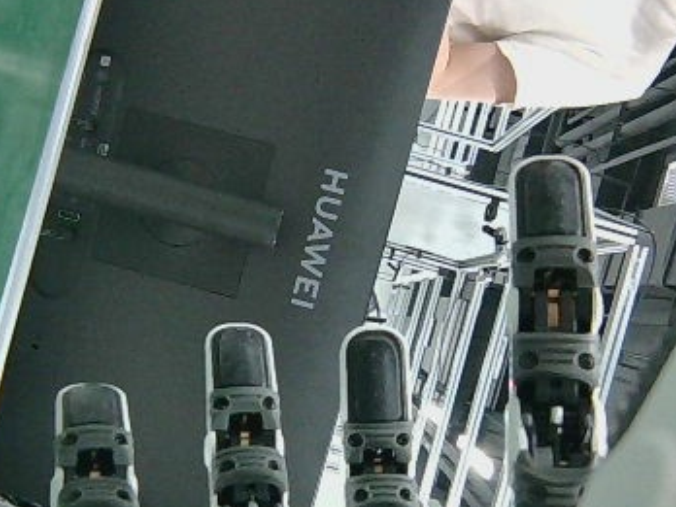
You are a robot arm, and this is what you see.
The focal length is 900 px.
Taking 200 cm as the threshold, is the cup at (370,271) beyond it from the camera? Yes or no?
I'd need a view that shows the cup, and this one doesn't.

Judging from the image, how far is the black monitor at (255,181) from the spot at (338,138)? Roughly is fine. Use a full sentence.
The straight-line distance between the black monitor at (255,181) and the spot at (338,138) is 7 cm.

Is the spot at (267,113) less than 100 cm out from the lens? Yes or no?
yes

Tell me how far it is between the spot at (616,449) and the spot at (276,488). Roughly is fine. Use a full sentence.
The actual distance between the spot at (616,449) and the spot at (276,488) is close to 13 cm.

